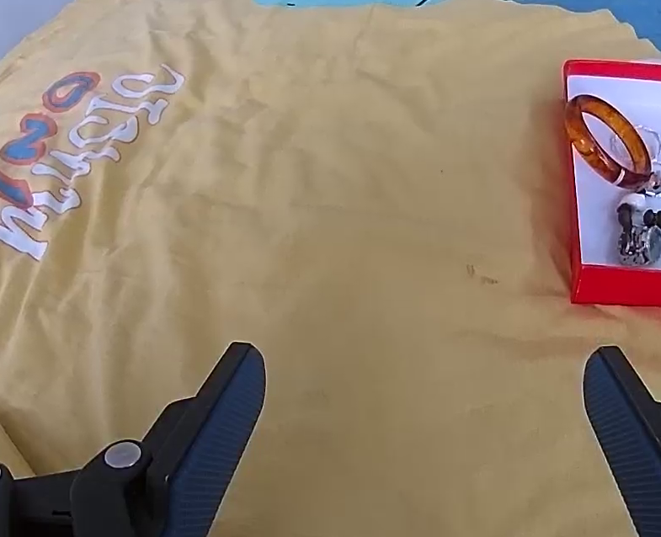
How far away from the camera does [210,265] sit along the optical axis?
35.1cm

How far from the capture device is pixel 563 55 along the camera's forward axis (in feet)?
1.353

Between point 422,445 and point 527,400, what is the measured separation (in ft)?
0.188

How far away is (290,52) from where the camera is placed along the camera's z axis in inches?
20.17

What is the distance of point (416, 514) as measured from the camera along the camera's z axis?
0.224 metres

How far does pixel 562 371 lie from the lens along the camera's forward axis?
0.246m

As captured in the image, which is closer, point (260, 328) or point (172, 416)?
point (172, 416)

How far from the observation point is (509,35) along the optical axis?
0.449 meters

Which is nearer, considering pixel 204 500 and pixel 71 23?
pixel 204 500

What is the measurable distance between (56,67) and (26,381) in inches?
21.34

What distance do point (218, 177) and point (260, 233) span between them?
82 millimetres

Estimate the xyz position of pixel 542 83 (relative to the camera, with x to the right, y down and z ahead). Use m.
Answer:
(0.178, -0.157, 0.395)

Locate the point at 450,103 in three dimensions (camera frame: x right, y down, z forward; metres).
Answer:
(0.097, -0.136, 0.407)

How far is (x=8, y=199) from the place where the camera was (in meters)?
0.450

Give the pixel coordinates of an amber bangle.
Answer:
(606, 137)

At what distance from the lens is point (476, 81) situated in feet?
1.375

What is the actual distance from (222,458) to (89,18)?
0.924m

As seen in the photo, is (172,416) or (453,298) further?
(453,298)
